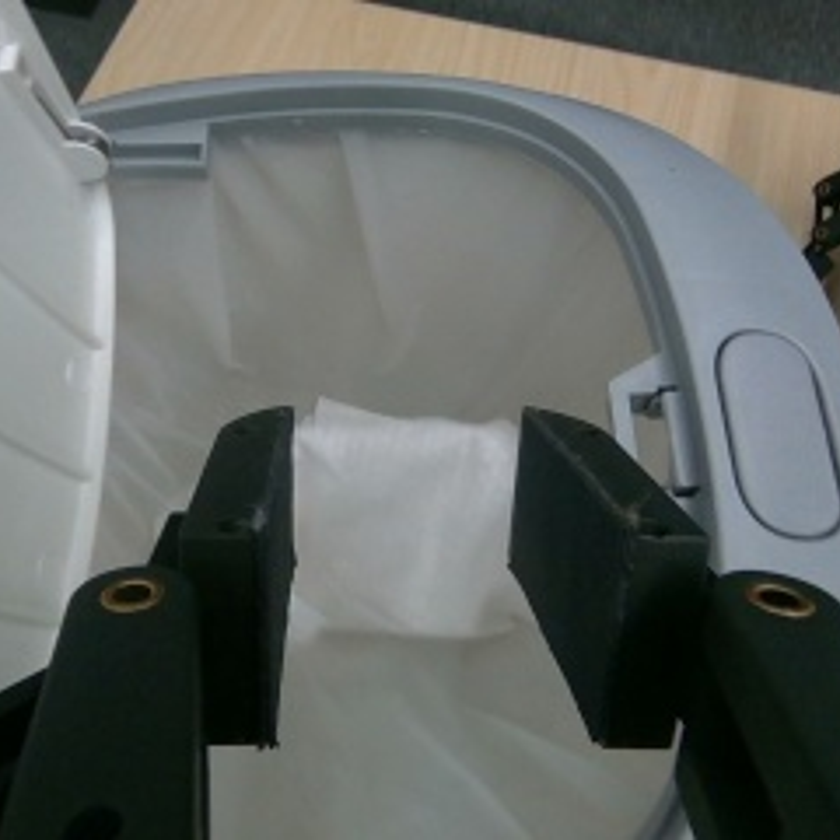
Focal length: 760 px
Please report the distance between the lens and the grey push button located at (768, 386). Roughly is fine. 14 cm.
